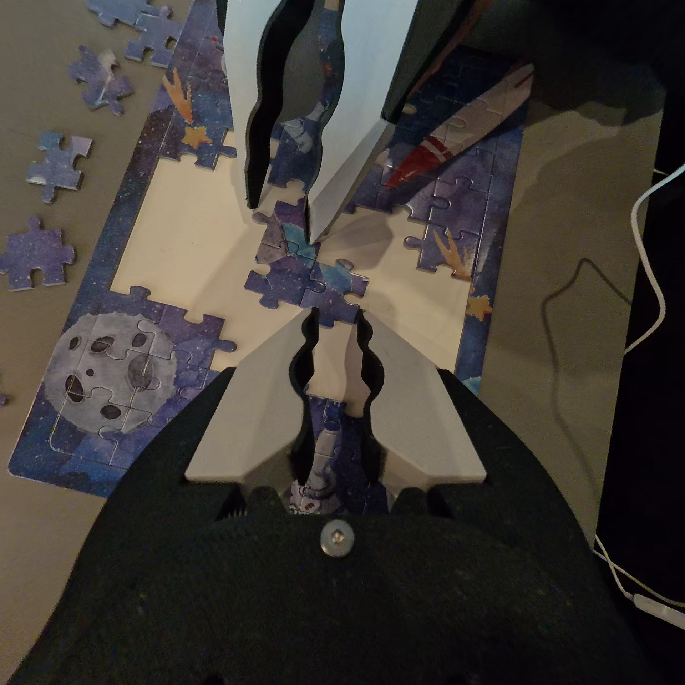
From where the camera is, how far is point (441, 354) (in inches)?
6.10

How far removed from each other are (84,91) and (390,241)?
0.196 meters

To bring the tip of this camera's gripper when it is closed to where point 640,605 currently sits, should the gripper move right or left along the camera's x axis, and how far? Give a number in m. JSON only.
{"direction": "right", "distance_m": 0.134}

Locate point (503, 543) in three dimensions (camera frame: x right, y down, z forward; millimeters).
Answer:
(30, 37, 53)

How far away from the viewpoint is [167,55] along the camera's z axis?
0.173 metres

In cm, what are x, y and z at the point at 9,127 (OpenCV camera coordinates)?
(-18.8, -12.1, 16.2)

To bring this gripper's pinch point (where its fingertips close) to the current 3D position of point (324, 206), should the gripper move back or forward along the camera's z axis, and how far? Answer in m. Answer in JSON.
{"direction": "back", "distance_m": 0.019}

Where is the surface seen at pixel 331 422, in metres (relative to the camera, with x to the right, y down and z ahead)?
(-0.006, 0.041, 0.147)

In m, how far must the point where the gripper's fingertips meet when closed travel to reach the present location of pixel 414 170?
0.098

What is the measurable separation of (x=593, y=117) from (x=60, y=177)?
1.034 feet

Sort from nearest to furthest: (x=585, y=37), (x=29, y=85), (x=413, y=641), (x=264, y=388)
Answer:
(x=413, y=641) → (x=264, y=388) → (x=29, y=85) → (x=585, y=37)

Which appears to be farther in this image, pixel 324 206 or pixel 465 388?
pixel 324 206

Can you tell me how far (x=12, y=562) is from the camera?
0.432ft

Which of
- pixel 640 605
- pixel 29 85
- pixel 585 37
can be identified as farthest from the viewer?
pixel 585 37

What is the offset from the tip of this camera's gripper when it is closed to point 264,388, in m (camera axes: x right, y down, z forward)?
(-0.024, 0.028, -0.065)

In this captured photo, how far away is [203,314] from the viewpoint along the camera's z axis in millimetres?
152

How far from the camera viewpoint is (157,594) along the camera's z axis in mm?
44

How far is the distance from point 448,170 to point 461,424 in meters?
0.159

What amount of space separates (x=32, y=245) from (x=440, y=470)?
0.724 ft

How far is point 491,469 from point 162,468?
2.94 inches

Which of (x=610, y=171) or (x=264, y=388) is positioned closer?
(x=264, y=388)

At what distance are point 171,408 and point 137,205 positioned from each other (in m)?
0.113

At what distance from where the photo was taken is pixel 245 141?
13.1cm

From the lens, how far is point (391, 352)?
103mm

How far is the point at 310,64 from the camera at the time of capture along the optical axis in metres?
0.142

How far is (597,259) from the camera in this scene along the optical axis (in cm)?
16.6

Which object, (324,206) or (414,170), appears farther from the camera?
(414,170)
